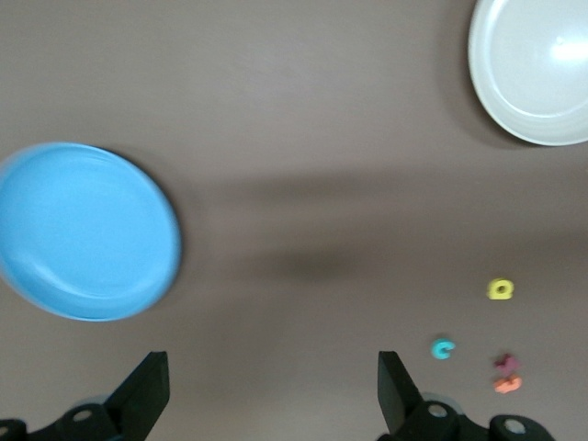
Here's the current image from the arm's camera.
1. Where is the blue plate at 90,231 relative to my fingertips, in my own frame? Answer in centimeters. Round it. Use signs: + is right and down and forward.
[-22, -3, 23]
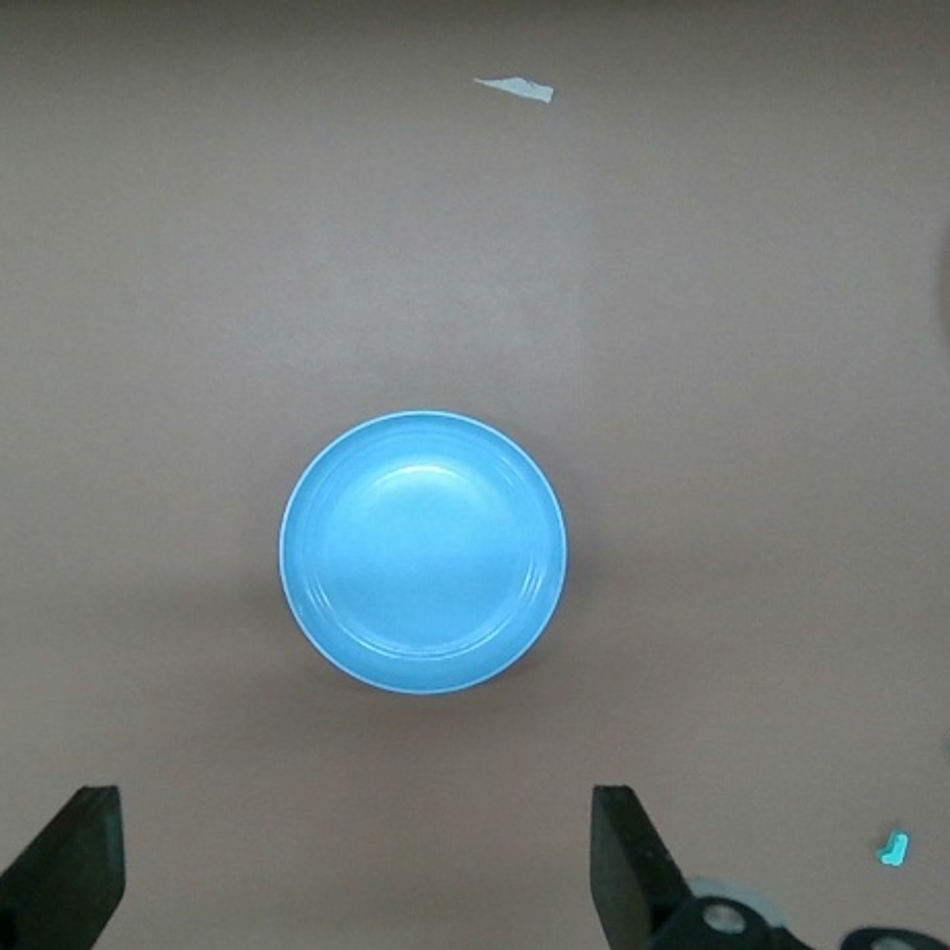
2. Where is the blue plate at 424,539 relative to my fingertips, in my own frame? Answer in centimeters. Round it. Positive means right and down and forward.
[2, 0, 40]
